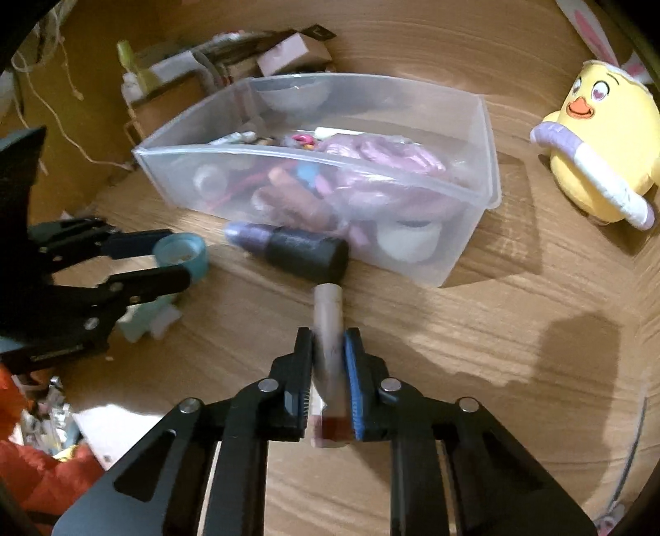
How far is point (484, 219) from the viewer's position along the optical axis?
0.164 metres

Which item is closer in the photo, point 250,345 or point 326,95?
point 250,345

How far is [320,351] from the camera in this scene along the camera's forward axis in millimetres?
112

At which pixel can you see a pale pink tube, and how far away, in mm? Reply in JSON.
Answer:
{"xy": [327, 313], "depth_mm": 123}

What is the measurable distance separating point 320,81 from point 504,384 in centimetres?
28.4

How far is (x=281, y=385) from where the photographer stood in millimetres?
78

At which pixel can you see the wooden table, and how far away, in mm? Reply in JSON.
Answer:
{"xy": [515, 371], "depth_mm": 104}

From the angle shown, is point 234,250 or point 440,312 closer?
point 440,312

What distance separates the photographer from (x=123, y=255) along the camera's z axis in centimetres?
13.7

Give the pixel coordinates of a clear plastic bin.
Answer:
(440,240)

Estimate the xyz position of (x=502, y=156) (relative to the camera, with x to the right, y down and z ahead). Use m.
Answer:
(0.197, -0.130, 0.210)

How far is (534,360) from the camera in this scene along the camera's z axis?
0.341 feet

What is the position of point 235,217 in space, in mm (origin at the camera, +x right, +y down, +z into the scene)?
(-69, -43, 185)

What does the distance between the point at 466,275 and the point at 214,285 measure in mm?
164

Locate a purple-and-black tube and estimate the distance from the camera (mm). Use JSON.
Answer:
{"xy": [288, 243], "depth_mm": 140}

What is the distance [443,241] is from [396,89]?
16.3 centimetres

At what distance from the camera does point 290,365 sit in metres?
0.091

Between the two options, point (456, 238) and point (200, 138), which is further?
point (200, 138)

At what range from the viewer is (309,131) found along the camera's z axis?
0.257 metres

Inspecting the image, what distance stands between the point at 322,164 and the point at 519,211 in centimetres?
17.8

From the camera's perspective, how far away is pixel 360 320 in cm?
13.6
